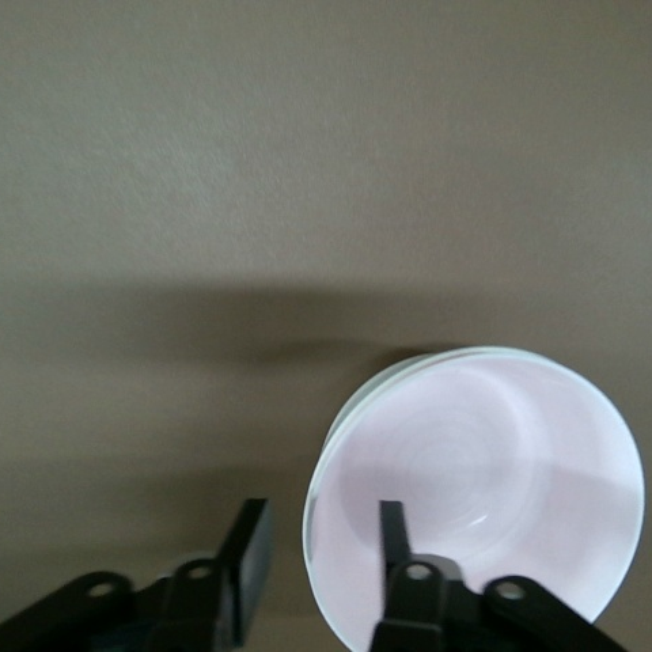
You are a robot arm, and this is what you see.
### Determine the axial distance between the fingertips and the pink bowl at (501,469).
approx. 5.7 centimetres

### My fingers vs the pink bowl at (501,469): how far apart, left to right?
7.2 centimetres to the right

